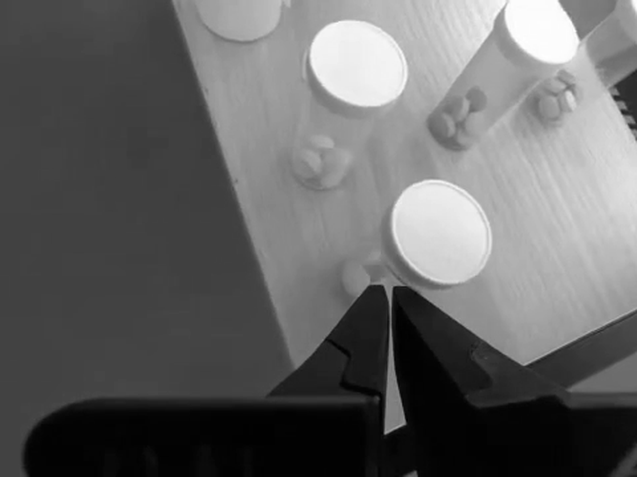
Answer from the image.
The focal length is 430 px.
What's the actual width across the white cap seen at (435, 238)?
Approximately 2.6 centimeters.
